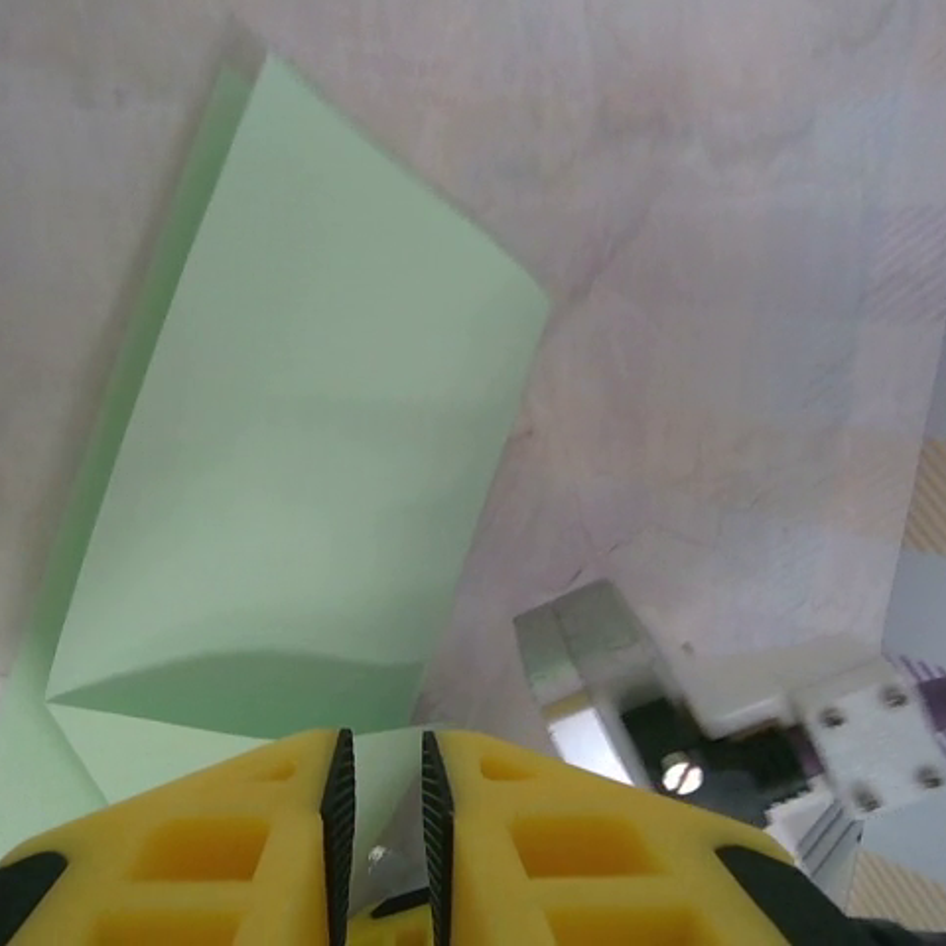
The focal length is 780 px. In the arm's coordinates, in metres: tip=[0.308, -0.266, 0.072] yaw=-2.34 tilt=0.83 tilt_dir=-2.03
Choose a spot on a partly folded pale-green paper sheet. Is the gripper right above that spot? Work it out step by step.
Partly folded pale-green paper sheet: at (314, 454)
Going straight down, the gripper lands at: (145, 633)
Gap right in the image ≈ 0.037 m
Gap up in the image ≈ 0.026 m
Image right, in the arm's axes = (cos(yaw), sin(yaw)) = (cos(-2.34), sin(-2.34)) = (-0.696, -0.718)
Image up, in the arm's axes = (-sin(yaw), cos(yaw)) = (0.718, -0.696)
Move = gap right × image right + gap up × image up = 0.037 × (-0.696, -0.718) + 0.026 × (0.718, -0.696) = (-0.007, -0.045) m
Goal = tip + move = (0.308, -0.266) + (-0.007, -0.045) = (0.301, -0.311) m
Distance to move = √((-0.007)² + (-0.045)²) = 0.046 m
Lined up (within 0.02 m)? 0.046 ≥ 0.02, so no
